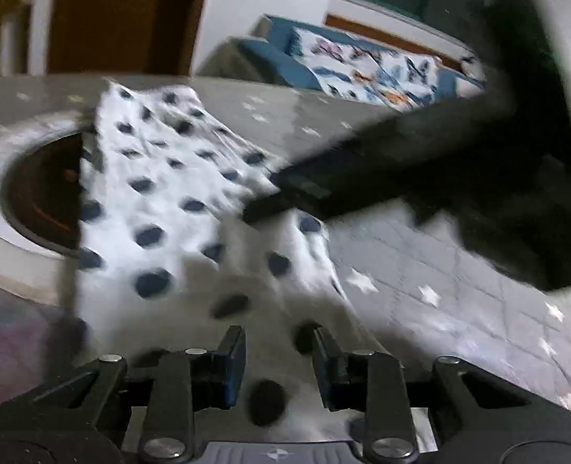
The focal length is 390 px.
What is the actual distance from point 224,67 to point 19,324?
7.203 ft

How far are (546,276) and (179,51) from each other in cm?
241.0

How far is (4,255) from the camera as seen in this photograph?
208 millimetres

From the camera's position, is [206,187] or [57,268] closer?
[57,268]

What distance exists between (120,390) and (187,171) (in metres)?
0.269

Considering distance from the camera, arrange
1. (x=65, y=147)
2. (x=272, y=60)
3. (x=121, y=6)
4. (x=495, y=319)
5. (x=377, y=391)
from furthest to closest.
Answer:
(x=121, y=6) > (x=272, y=60) > (x=65, y=147) > (x=495, y=319) > (x=377, y=391)

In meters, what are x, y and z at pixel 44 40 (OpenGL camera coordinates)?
(-1.352, 1.095, -1.693)

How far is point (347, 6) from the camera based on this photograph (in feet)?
8.561

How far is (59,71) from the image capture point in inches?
73.85

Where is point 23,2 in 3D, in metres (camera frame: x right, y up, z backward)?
(-1.235, 1.106, -1.297)

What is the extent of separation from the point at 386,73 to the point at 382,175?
247.0 cm

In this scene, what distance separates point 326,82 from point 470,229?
80.40 inches

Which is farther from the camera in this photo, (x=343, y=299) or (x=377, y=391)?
(x=343, y=299)

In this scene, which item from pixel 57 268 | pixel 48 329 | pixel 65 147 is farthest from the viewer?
pixel 65 147

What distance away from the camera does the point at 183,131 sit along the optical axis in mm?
420

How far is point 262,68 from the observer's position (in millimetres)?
1636

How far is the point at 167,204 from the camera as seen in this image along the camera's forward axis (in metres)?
0.290

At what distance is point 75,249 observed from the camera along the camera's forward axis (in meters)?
0.238

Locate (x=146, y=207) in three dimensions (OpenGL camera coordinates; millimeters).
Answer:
(-104, 19, -279)

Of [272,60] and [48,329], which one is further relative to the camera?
[272,60]

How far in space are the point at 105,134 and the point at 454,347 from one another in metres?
0.367

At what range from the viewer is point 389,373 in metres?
0.095

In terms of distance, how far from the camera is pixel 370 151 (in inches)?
7.38
